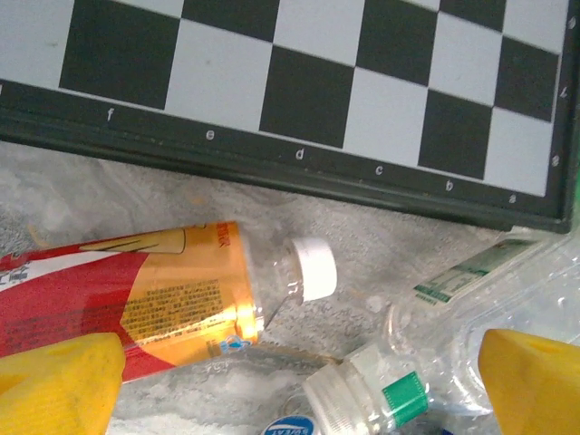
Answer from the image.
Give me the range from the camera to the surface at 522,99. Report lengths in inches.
7.5 in
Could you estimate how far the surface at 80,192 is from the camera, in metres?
0.175 m
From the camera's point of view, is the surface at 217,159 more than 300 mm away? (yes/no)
no
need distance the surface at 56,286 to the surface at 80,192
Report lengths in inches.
2.7 in
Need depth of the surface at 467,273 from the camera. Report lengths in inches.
7.5 in
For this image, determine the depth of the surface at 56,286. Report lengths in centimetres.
12.1 cm
